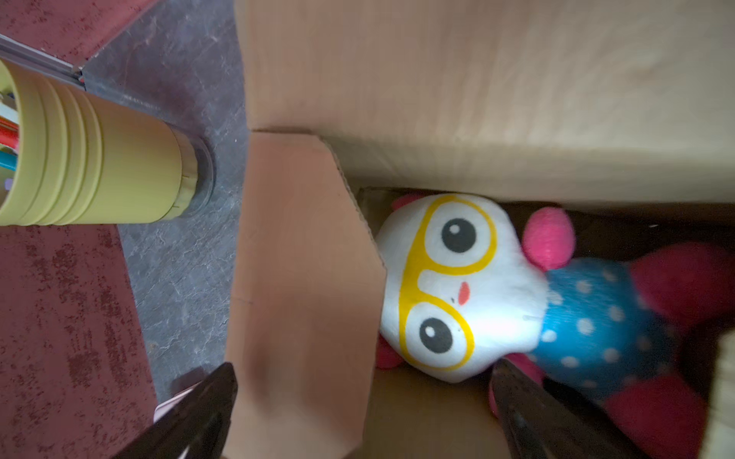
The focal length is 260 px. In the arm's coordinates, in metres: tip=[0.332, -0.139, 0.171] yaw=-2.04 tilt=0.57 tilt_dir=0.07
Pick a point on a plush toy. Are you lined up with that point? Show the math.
Plush toy: at (457, 285)
Spot straight below the gripper: (362, 377)
Error right in the image ≈ 0.036 m
Error up in the image ≈ 0.020 m
Image right, in the arm's axes = (cos(yaw), sin(yaw)) = (cos(-2.04), sin(-2.04)) = (-0.452, -0.892)
Image up, in the arm's axes = (-sin(yaw), cos(yaw)) = (0.892, -0.452)
Move = error right × image right + error up × image up = 0.036 × (-0.452, -0.892) + 0.020 × (0.892, -0.452) = (0.002, -0.041) m
Target = tip + move = (0.332, -0.139) + (0.002, -0.041) = (0.334, -0.180) m
Length of the move = √(0.002² + (-0.041)²) = 0.041 m
Lined up (within 0.02 m)? 0.041 ≥ 0.02, so no
